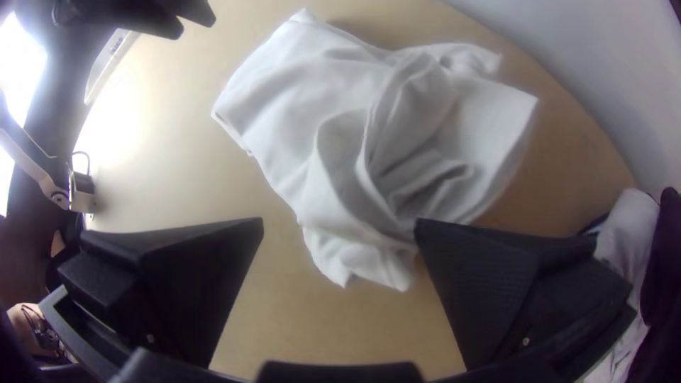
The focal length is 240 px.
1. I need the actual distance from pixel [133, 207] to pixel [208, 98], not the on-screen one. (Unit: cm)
Looks like 21.6 cm.
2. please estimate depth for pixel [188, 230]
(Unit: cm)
Pixel [188, 230] sits about 6.4 cm away.
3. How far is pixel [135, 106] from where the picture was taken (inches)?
I'd say 13.0 in.
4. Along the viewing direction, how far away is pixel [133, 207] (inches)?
Somewhere near 10.9 in.
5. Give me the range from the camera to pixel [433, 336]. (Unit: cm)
Pixel [433, 336] sits about 18.6 cm away.
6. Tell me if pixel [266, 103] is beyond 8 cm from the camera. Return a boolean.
True
